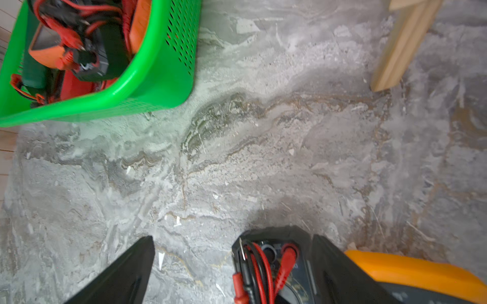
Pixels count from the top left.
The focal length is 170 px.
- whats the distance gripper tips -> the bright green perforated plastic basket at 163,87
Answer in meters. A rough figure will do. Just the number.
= 0.16
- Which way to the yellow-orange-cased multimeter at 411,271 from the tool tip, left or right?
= right
